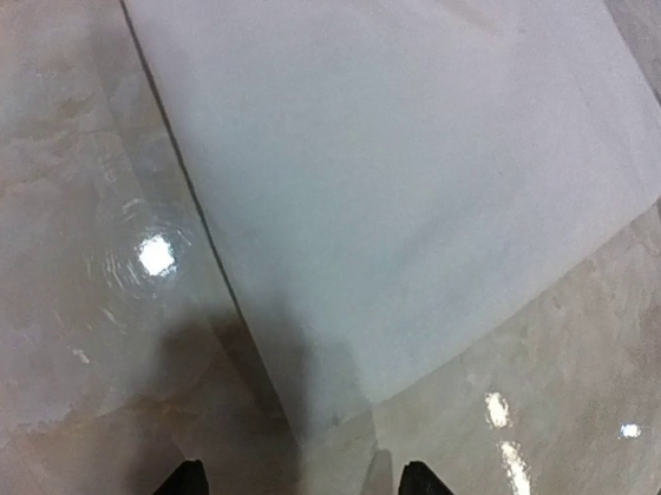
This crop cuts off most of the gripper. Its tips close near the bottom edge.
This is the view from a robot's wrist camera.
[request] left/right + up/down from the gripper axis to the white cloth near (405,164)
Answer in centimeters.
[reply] right by 3.2 centimeters, then up by 6.8 centimeters
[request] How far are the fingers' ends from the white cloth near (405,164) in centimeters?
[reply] 9.8 centimeters
